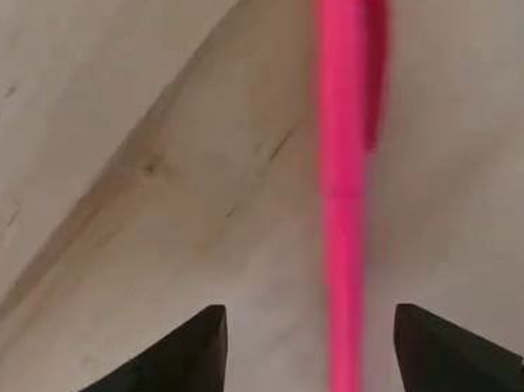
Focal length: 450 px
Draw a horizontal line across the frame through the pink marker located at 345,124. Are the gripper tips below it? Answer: Yes.
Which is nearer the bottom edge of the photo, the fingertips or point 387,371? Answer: Point 387,371.
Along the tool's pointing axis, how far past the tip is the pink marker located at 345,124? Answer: Approx. 2 cm.
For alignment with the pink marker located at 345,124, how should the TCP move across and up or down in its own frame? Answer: 1 cm to the right and 5 cm up.
